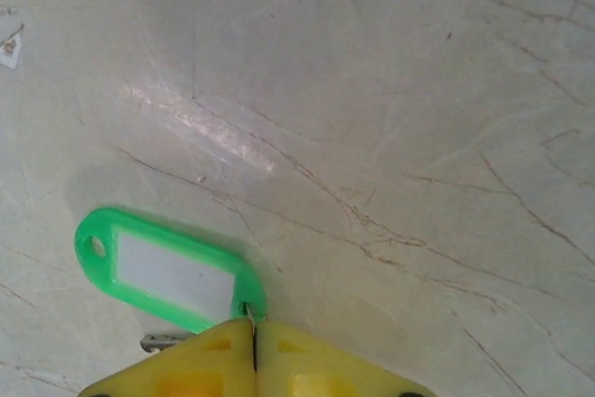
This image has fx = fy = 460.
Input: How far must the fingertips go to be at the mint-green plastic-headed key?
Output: 2.1 centimetres
